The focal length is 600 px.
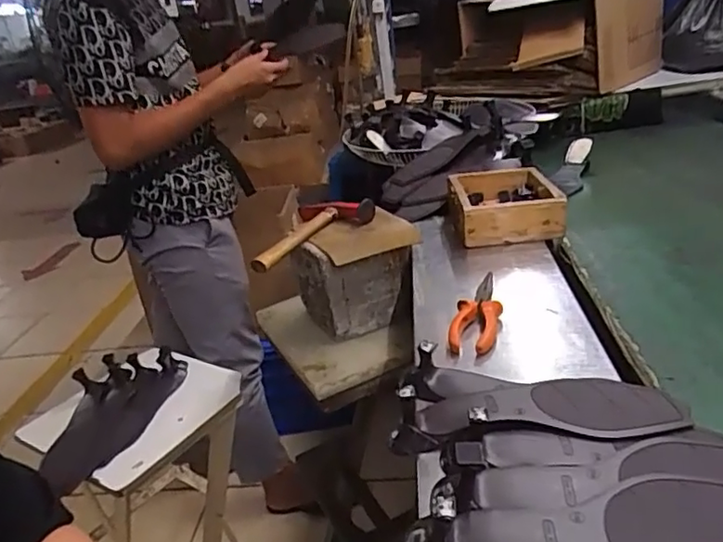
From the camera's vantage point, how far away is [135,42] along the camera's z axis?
1099mm

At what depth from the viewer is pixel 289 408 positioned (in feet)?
5.693

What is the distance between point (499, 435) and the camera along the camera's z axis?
1.685 ft

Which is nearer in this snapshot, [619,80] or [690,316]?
[690,316]

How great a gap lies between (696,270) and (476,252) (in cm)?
29.1

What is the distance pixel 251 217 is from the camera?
1603 mm

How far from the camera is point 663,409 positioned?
1.696ft

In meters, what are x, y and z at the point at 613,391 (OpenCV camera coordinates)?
(0.233, 0.111, 0.551)

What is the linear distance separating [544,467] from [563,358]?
177mm

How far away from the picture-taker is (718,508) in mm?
423

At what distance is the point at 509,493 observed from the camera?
0.457m

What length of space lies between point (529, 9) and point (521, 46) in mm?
147

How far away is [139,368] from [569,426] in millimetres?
845

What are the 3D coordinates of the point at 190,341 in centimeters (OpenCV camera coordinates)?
(-37.7, 15.7, 131.9)

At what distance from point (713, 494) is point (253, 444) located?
45.55 inches

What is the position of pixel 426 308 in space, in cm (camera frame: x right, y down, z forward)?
(9.3, 5.4, 85.7)

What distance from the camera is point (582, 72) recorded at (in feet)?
5.283

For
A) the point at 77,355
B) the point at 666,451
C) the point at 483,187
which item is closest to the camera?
the point at 666,451

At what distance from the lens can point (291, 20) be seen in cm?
143.0

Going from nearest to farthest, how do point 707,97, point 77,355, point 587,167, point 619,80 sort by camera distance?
point 587,167, point 707,97, point 619,80, point 77,355

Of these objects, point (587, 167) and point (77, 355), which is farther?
point (77, 355)

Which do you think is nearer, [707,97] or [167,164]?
[167,164]

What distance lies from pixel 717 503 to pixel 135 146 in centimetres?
111.1
